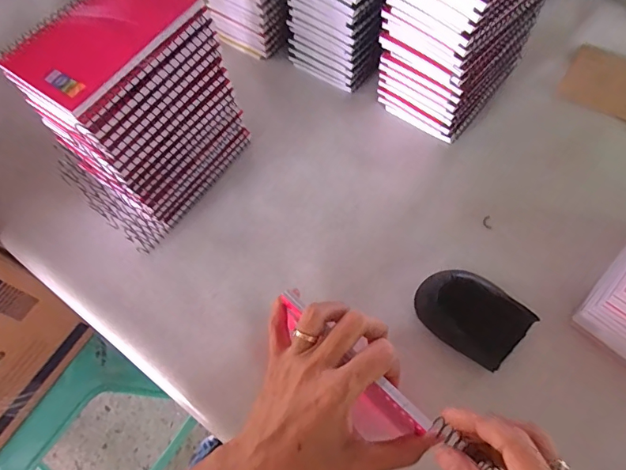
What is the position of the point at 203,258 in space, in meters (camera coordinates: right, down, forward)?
(-0.103, 0.022, 0.427)

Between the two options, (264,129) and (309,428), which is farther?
(264,129)

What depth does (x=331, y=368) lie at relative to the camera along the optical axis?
29.4 centimetres

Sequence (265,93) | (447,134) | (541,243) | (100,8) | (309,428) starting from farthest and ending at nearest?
1. (265,93)
2. (447,134)
3. (541,243)
4. (100,8)
5. (309,428)

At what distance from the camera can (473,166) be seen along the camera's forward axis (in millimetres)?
457

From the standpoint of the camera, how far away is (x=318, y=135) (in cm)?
49.4

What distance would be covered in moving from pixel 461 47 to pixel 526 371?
0.272 metres

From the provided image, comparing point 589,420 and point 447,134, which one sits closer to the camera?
point 589,420

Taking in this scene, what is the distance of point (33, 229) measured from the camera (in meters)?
0.458

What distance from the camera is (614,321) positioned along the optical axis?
1.063ft

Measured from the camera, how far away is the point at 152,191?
396 mm

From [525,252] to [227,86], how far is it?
310mm

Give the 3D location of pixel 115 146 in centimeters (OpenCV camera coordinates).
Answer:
(-14.7, -6.5, 33.6)

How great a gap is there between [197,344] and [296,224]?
5.63 inches

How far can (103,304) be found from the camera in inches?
16.26

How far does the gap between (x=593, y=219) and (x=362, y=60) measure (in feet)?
0.901

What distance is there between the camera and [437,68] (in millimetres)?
412

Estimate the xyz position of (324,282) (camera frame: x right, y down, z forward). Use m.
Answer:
(0.010, 0.043, 0.412)

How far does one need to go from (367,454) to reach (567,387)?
7.51 inches

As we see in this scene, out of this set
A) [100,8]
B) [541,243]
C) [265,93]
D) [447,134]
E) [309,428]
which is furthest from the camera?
[265,93]

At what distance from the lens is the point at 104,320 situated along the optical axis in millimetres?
406

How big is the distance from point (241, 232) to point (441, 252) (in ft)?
0.624

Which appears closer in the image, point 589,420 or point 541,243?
point 589,420
